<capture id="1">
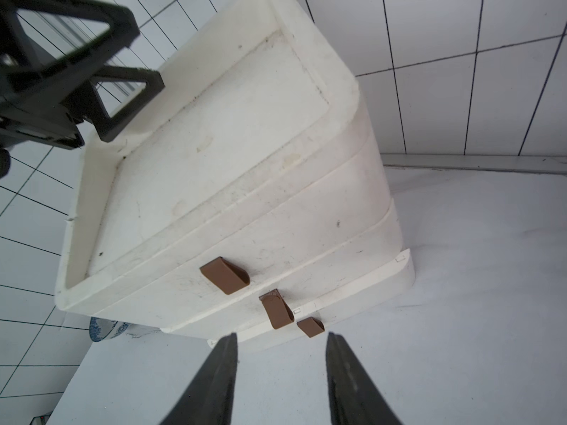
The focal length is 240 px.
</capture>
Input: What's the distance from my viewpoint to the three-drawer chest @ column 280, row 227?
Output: 161 mm.
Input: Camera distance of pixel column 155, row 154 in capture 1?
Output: 248 mm.
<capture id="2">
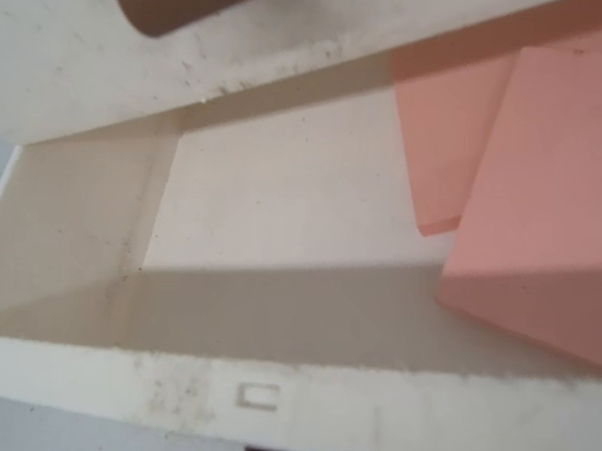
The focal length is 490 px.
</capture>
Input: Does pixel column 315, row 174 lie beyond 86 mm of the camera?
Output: Yep.
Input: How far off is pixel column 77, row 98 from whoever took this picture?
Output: 146 mm.
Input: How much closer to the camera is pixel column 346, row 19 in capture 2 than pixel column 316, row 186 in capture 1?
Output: 37 mm.
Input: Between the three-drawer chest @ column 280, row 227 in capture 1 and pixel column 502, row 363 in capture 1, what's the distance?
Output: 253 mm.
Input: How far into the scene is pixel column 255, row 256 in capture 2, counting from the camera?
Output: 185 mm.
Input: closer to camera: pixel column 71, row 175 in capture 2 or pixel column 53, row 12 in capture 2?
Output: Pixel column 53, row 12 in capture 2.
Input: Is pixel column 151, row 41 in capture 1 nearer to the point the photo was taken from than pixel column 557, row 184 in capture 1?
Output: Nope.
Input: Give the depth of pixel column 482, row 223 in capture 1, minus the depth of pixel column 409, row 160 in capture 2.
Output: 130 mm.
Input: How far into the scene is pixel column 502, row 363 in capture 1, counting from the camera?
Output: 228 mm.
